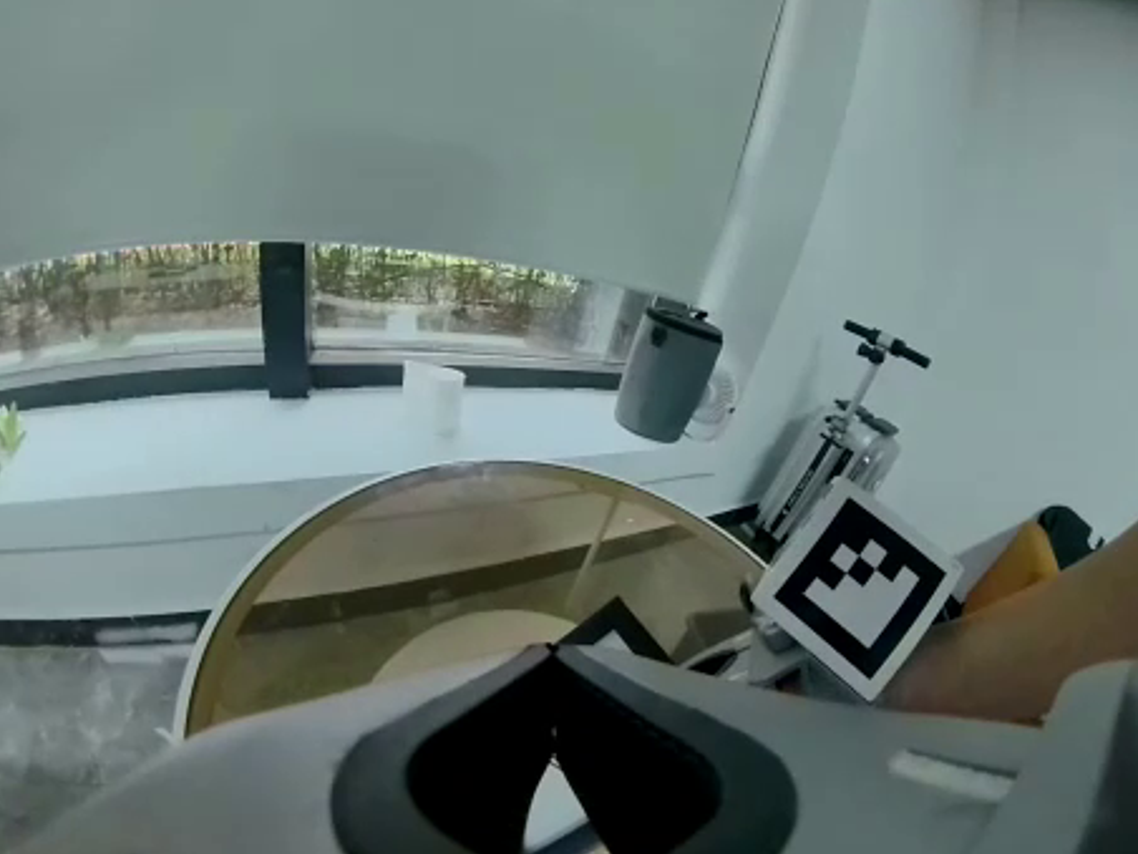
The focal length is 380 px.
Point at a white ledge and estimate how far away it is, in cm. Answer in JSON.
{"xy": [202, 469], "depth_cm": 44.1}
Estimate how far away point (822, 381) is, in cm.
107.5
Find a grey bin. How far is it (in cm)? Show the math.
Position in the image: (665, 369)
Endpoints: (627, 359), (706, 385)
Apparent span = sqrt((706 - 627)^2 + (385 - 359)^2) = 83 px
Physical span: about 18.6 cm
Distance = focal length * physical span / apparent span = 380 * 18.6 / 83 = 85.2 cm
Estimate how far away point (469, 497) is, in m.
0.50
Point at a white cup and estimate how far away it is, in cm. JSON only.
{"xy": [431, 389], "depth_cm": 62.1}
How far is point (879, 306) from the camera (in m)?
0.97
